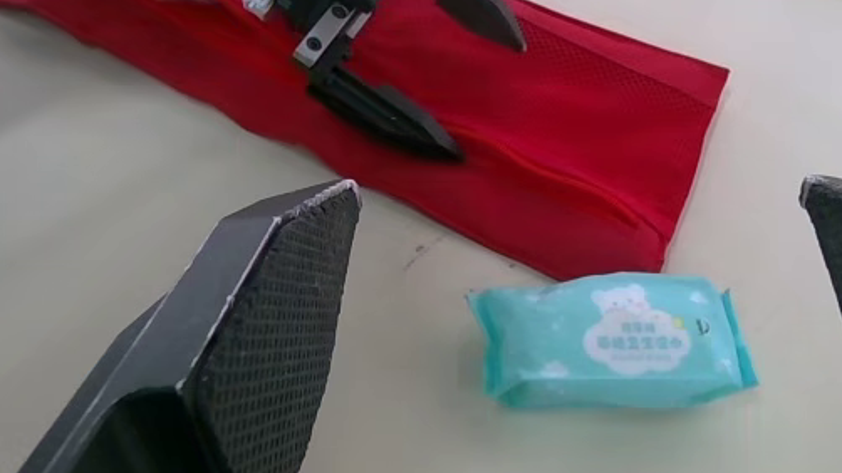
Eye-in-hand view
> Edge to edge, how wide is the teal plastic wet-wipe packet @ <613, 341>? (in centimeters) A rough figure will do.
4
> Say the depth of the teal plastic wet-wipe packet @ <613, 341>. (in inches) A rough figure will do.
9
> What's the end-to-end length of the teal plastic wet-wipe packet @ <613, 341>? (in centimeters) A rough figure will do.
9
